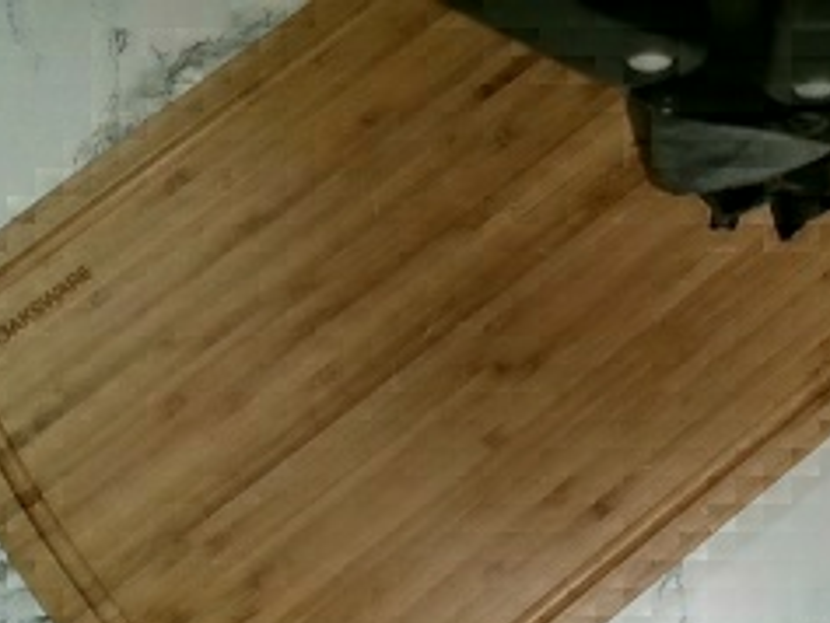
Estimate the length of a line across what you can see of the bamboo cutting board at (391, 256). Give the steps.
Actual size ≈ 29.1 cm
Opposite edges: (231, 64), (657, 575)
Size in pixels = √((657 − 231)² + (575 − 64)²) = 665 px
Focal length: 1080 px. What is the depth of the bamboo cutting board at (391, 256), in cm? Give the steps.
Depth = focal length × actual size / size in pixels = 1080 × 29.1 / 665 = 47.3 cm
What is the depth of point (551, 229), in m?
0.464
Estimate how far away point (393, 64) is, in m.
0.479
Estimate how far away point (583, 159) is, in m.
0.470
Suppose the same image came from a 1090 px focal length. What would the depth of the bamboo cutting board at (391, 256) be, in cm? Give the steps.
Depth = focal length × actual size / size in pixels = 1090 × 29.1 / 665 = 47.7 cm
